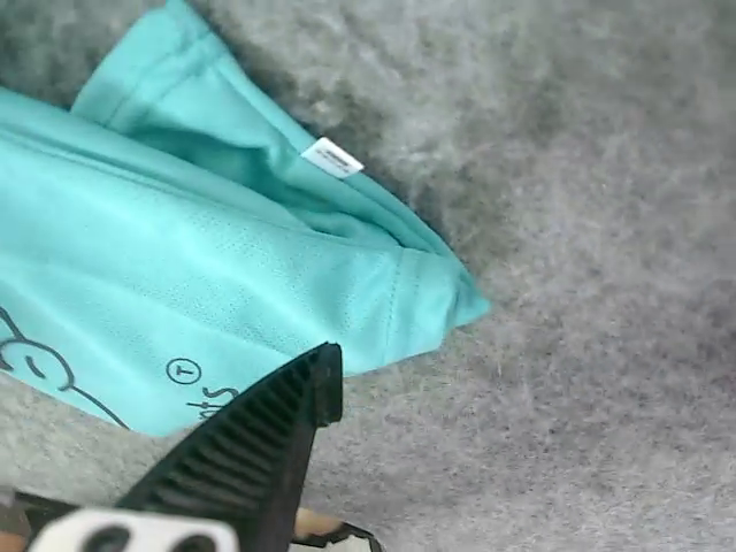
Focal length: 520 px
<question>Find the depth of point <458, 332>. Answer in a sentence.</question>
<answer>Relative to the camera, point <458, 332> sits at a depth of 7.9 inches.</answer>
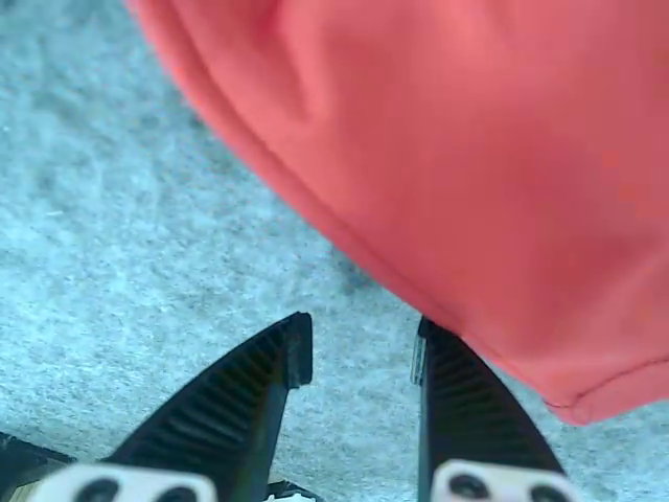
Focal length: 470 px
<question>Find the depth of point <596, 301>. Answer in a sentence.</question>
<answer>Relative to the camera, point <596, 301> sits at a depth of 4.6 inches.</answer>
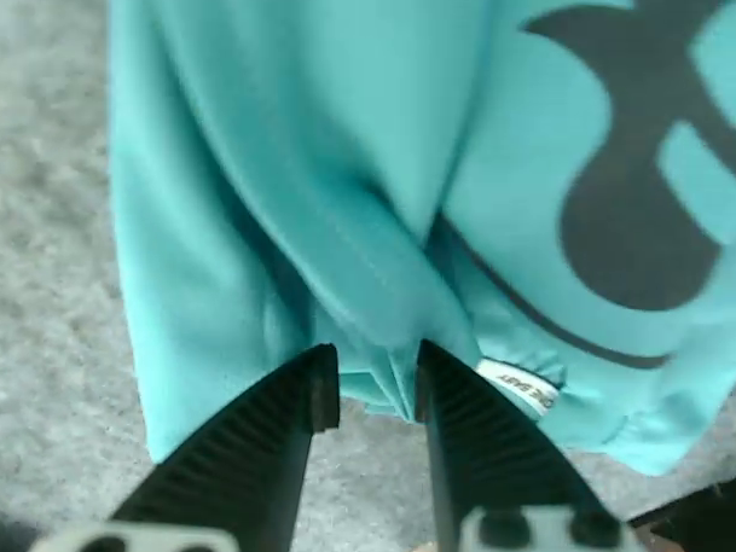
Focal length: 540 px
<question>Find the depth of point <149, 494>. Answer in a sentence.</question>
<answer>Relative to the camera, point <149, 494> sits at a depth of 3.3 inches.</answer>
